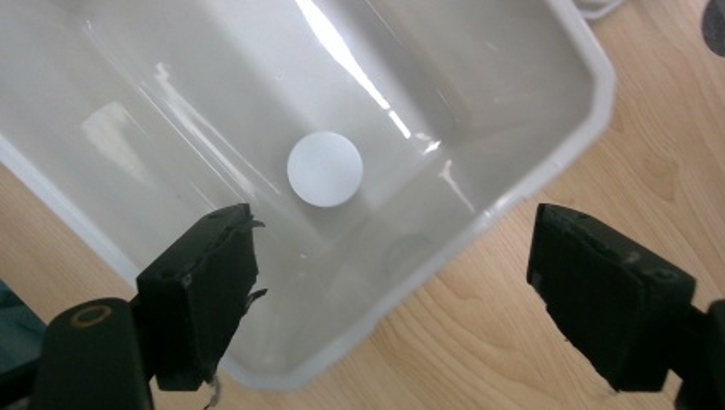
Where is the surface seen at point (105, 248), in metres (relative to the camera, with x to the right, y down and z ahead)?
(-0.090, 0.015, 0.129)

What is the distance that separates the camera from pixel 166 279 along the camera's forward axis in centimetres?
6.6

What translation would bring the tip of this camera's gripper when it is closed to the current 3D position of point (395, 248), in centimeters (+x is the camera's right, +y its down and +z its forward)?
(0.7, 1.2, 6.0)

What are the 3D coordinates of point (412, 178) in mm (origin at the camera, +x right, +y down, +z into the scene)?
(35, -19, 251)

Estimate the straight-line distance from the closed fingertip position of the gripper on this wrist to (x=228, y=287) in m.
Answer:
0.050

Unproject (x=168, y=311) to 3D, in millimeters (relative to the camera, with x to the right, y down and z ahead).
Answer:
(-35, 19, 67)

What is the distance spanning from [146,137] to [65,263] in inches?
4.65

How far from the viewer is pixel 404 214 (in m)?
0.206

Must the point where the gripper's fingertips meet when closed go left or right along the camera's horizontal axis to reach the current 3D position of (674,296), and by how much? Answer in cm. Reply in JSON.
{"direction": "right", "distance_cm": 4.4}

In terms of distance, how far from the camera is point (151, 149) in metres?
0.211

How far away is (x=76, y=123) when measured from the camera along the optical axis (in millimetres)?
165

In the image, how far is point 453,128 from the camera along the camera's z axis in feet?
0.821

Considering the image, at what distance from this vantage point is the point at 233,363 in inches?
5.43

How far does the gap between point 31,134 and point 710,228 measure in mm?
405

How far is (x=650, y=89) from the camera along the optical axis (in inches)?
10.04

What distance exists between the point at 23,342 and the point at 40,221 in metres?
0.219

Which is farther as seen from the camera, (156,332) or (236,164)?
(236,164)

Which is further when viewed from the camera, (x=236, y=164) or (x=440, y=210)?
(x=236, y=164)

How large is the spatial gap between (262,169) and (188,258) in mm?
185

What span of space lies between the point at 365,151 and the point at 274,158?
61mm

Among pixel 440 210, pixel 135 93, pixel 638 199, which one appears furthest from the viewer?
pixel 638 199

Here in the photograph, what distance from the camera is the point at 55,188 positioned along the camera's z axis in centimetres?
12.6

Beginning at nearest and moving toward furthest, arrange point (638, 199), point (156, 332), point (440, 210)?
point (156, 332) → point (440, 210) → point (638, 199)

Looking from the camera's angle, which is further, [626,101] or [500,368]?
[500,368]

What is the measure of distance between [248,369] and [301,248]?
0.124 m

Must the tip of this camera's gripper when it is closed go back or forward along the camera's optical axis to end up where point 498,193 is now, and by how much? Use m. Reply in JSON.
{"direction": "forward", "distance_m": 0.026}

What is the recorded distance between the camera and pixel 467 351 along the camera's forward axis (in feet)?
0.911
